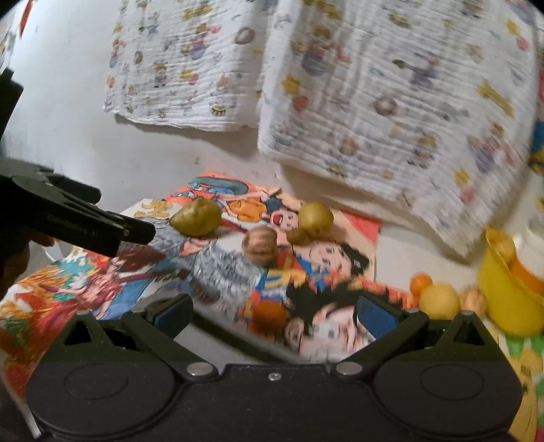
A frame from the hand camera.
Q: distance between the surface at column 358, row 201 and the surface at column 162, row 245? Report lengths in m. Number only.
0.326

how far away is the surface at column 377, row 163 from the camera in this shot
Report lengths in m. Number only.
0.375

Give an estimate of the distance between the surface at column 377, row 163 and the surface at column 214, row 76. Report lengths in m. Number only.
0.335

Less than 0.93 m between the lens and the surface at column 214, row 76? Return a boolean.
true

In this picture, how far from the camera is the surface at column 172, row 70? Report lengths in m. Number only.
0.440

